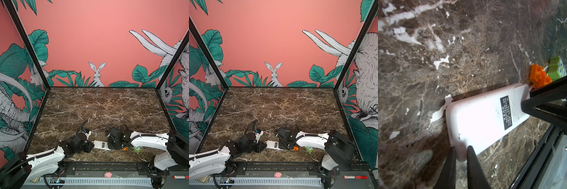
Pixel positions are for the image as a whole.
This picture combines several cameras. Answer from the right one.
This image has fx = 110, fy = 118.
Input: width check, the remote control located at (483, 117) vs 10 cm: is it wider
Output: nope
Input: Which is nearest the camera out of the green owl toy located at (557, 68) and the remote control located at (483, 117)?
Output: remote control
